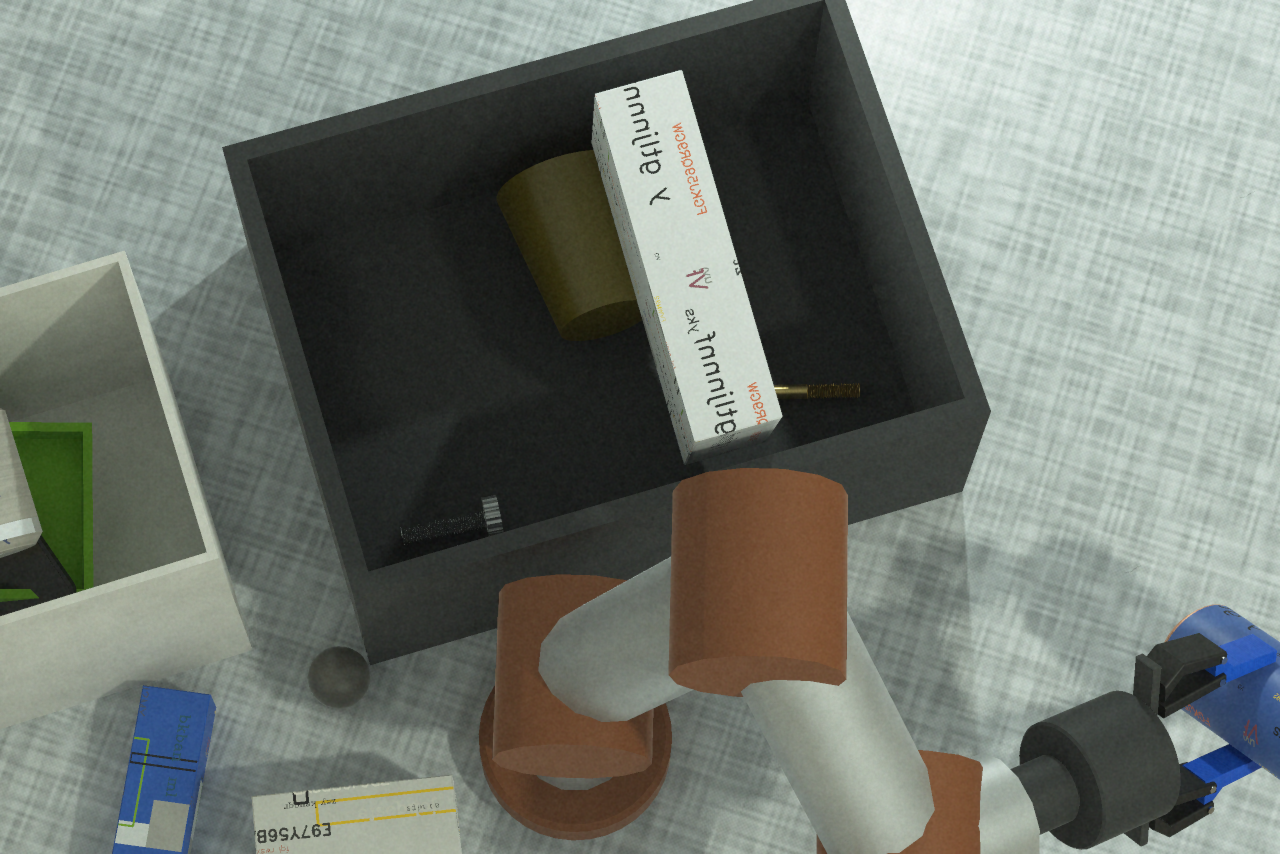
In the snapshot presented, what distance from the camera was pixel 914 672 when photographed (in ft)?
7.404

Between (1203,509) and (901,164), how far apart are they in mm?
318

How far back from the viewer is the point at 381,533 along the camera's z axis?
2.276 m

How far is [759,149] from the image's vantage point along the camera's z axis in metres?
2.361

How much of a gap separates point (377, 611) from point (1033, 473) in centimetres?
45.3

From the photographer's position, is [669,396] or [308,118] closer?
[669,396]

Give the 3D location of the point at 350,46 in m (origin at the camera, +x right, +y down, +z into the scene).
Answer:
(-0.196, -0.257, 2.382)

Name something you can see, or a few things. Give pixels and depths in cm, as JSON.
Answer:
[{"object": "ball", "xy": [339, 677], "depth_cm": 221.0}, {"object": "box", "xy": [683, 268], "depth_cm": 209.8}]

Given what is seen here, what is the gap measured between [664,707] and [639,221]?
0.320 meters

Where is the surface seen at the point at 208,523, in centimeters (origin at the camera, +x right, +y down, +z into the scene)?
(-25.3, 5.7, 206.9)

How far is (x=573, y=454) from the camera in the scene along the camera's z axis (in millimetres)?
2294

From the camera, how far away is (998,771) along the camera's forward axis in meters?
1.954

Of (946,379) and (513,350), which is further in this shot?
(513,350)

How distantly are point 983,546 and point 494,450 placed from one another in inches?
12.73

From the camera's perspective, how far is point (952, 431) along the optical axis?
214.8 cm

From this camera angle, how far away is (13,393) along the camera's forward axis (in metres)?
2.248

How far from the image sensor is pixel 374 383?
2.307m

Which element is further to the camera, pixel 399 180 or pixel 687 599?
pixel 399 180
